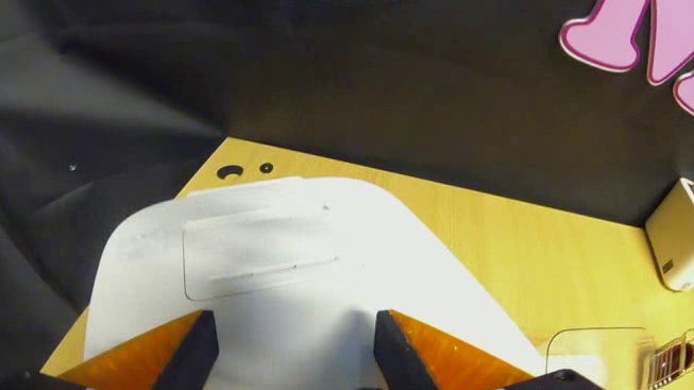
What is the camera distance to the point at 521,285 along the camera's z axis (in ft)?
1.506

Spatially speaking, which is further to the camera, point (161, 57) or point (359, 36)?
point (161, 57)

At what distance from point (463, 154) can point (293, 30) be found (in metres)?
0.315

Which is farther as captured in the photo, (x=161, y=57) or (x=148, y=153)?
(x=148, y=153)

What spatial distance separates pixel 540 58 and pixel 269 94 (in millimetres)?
358

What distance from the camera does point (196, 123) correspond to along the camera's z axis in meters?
0.539

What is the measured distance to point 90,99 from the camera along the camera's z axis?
42.5cm

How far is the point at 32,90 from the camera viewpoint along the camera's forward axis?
0.351 m

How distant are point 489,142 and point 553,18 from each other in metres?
0.229

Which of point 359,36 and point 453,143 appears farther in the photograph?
point 453,143

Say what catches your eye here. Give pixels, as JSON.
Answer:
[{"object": "toaster", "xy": [686, 233]}, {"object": "white rice cooker", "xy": [298, 267]}, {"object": "holder", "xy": [670, 362]}]

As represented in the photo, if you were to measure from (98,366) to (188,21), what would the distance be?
41.2 centimetres

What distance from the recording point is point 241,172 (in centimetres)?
55.3

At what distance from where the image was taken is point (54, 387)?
0.184ft

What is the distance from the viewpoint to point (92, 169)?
0.516 metres

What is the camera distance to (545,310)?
428mm

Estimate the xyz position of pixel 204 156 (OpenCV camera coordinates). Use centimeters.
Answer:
(-27.6, -8.4, 61.9)

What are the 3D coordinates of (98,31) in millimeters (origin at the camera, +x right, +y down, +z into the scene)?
(-341, -264, 332)
